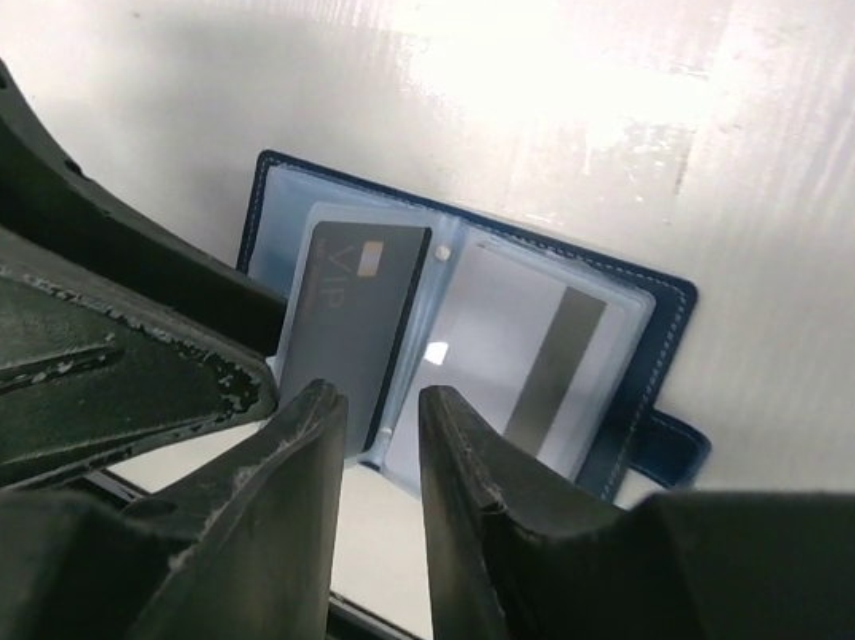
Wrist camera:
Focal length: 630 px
| fingers to the dark credit card @ (x=360, y=273) forward along the gripper's axis (cm) | 5.1 |
| lateral correction for the dark credit card @ (x=360, y=273) (cm; count right as positive) | -0.7 |
| distance from fingertips to the card holder @ (x=634, y=309) (cm) | 8.1 |
